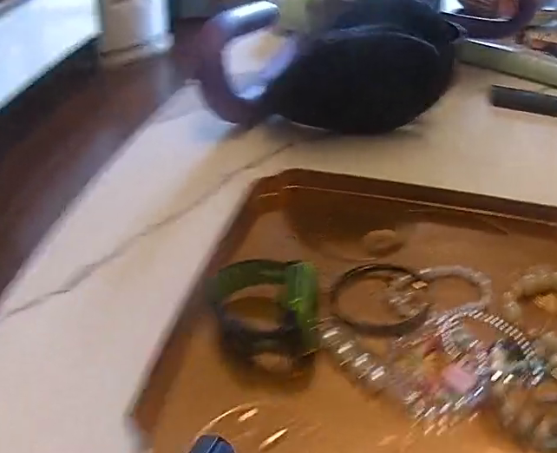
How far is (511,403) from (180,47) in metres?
1.862

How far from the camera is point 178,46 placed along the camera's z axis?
1.886 metres

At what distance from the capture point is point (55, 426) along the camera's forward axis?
0.874 ft

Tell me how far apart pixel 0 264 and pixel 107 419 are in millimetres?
925

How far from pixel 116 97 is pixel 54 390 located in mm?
1434

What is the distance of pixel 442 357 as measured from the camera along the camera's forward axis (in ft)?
0.905

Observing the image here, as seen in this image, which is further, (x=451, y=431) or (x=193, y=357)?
(x=193, y=357)

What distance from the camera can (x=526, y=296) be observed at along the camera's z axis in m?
0.312

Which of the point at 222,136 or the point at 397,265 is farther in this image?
the point at 222,136

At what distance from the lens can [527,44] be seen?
0.691 m

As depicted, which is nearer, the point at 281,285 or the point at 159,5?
the point at 281,285

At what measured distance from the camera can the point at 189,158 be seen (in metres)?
0.464

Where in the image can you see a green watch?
[271, 307]

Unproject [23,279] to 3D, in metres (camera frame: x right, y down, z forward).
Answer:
(-0.191, 0.032, 0.362)

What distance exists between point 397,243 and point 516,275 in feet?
0.276

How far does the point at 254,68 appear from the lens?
0.608 m

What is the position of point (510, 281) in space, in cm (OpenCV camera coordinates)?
(15.0, 3.5, 32.3)

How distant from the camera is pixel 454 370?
268 millimetres

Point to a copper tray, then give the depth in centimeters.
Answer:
(271,193), 40.8 centimeters
